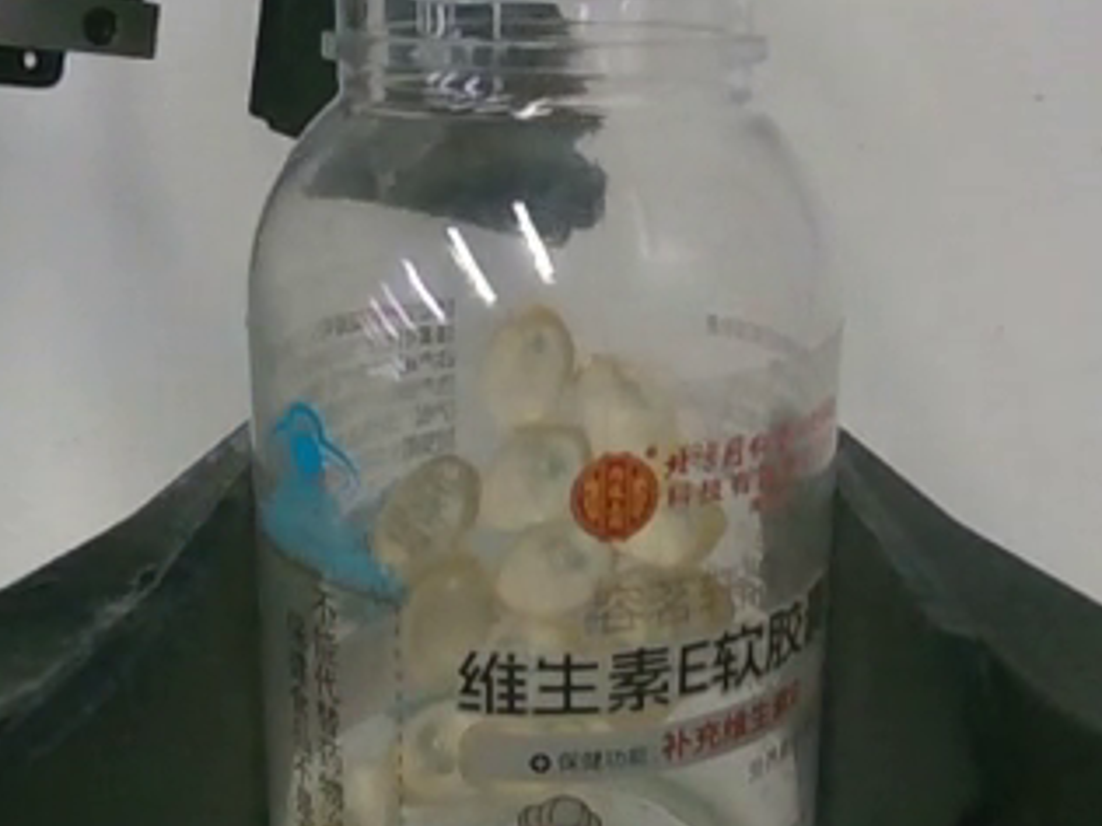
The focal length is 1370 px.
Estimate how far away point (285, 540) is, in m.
0.109
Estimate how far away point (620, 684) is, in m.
0.100
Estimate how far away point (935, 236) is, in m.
0.452
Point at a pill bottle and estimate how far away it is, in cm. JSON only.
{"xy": [540, 582], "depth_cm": 9.8}
